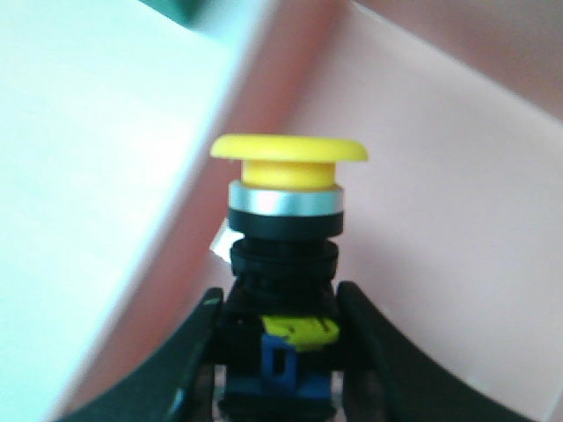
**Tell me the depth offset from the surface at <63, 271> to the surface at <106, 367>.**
-3 inches.

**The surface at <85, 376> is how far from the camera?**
6 inches.

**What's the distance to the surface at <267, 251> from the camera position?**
4 inches.

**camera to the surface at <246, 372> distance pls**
3 inches.

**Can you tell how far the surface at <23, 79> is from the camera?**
10 inches.

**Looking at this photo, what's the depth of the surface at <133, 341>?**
8 inches.

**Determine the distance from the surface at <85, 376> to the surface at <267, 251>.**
4 inches.

